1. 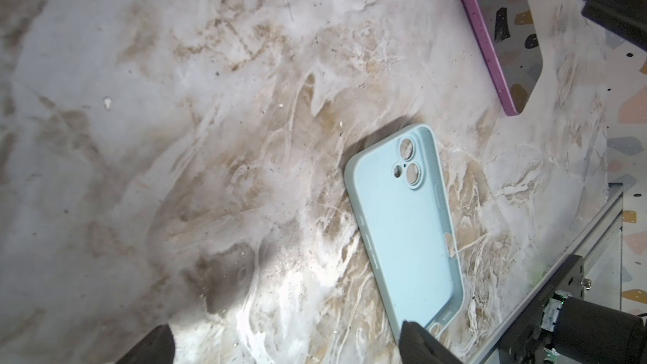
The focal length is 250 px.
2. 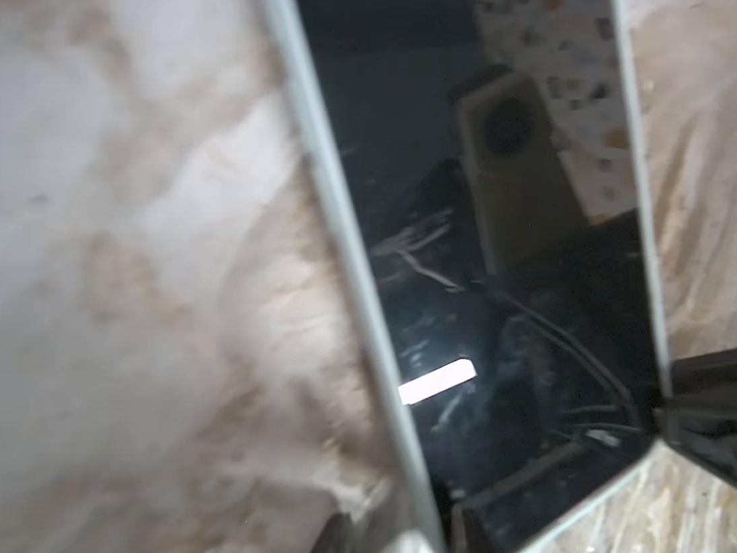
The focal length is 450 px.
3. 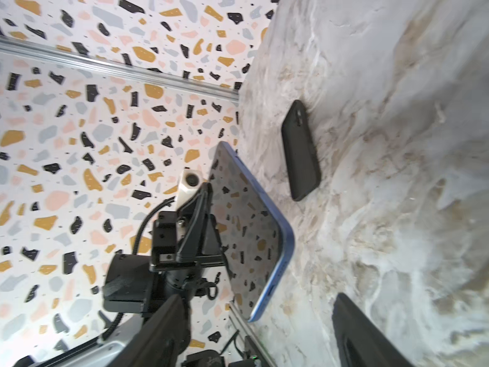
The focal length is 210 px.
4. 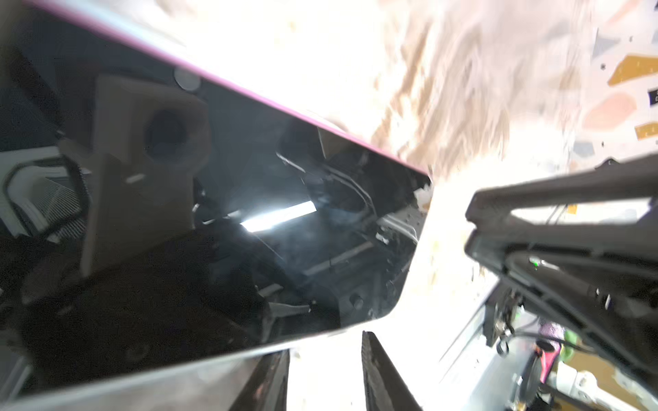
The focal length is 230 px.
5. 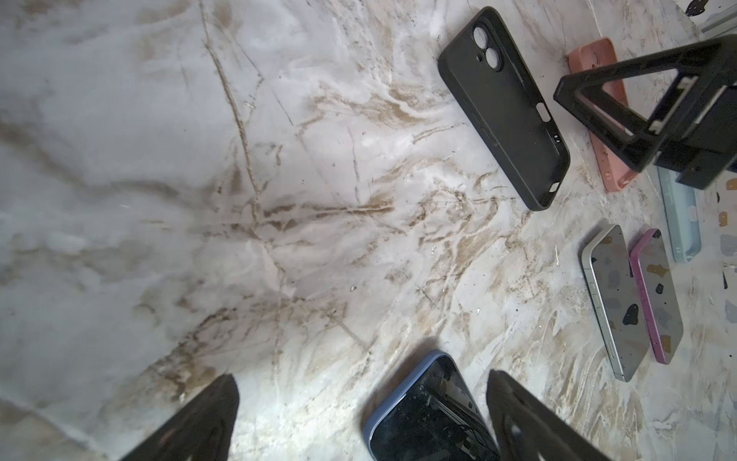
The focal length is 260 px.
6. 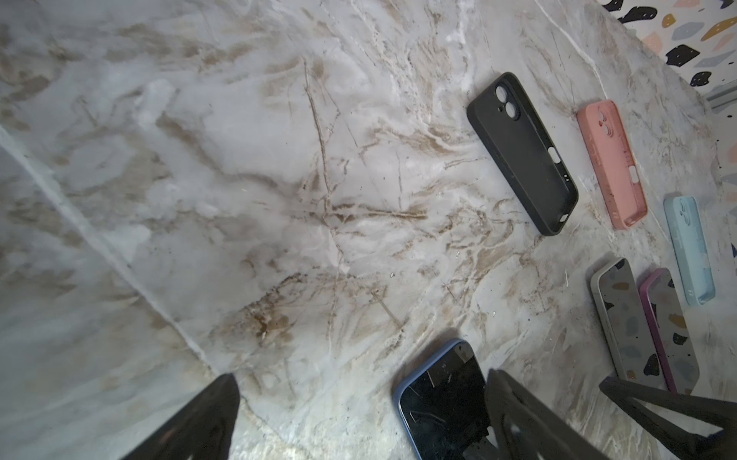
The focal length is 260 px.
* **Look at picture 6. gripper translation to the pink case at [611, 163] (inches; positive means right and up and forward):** (12.5, 1.0, 10.5)
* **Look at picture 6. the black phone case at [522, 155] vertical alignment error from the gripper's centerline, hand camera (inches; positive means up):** 1.7
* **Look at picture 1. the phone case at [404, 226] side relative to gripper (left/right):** right
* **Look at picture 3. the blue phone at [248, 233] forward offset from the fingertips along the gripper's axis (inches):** 2.0
